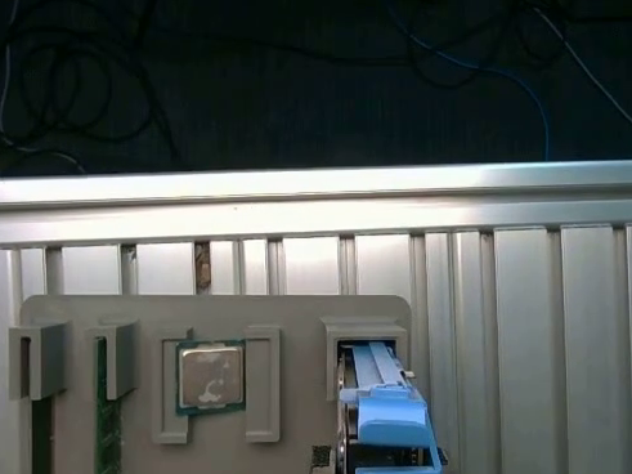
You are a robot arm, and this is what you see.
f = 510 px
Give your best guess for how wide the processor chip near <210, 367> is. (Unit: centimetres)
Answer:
3 centimeters
